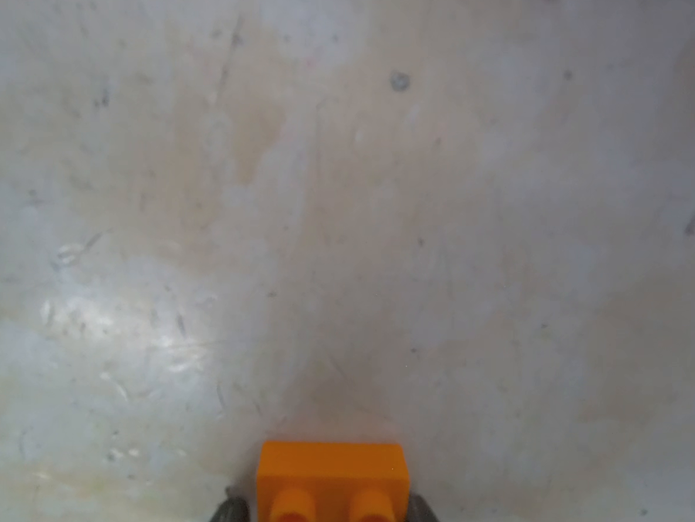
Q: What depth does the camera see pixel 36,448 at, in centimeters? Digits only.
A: 8.3
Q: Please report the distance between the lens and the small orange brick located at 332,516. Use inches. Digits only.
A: 3.1
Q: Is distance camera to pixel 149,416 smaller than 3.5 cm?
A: No
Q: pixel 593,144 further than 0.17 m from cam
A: No
